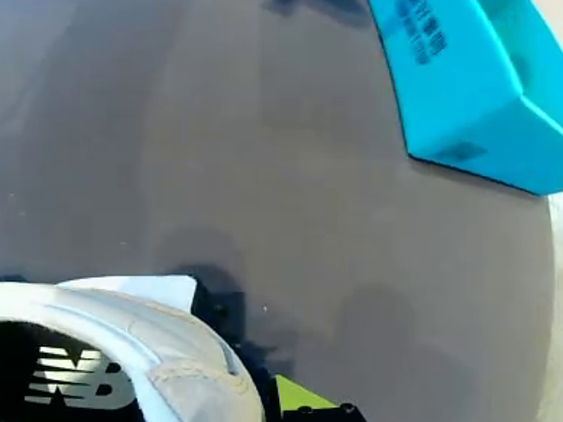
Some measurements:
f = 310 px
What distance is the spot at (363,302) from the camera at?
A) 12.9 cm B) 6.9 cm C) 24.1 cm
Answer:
C) 24.1 cm
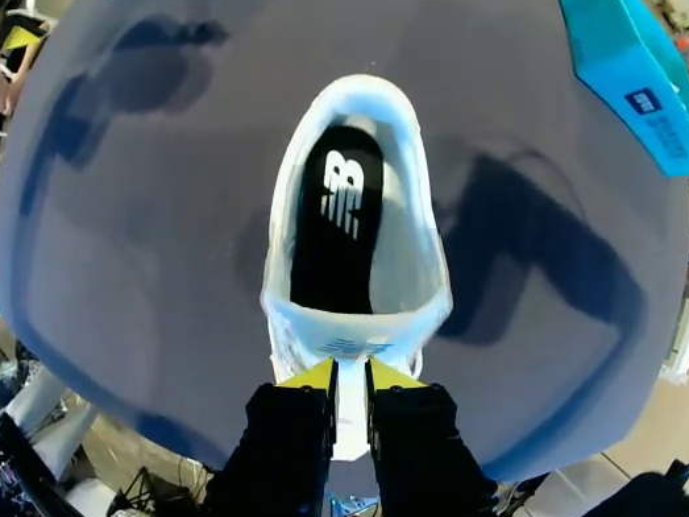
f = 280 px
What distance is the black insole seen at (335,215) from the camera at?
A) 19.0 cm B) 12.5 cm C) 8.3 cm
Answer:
A) 19.0 cm
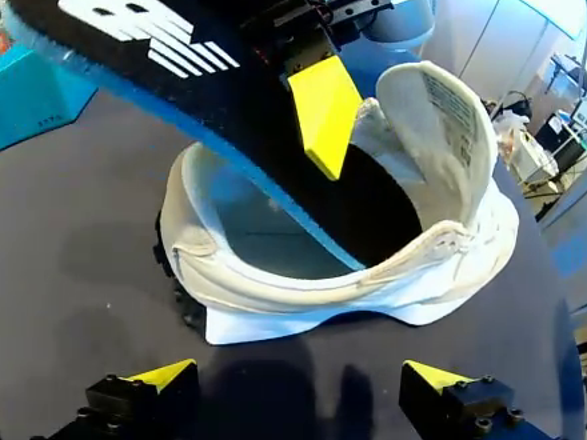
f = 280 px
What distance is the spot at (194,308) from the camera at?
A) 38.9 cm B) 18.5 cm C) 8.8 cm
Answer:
B) 18.5 cm
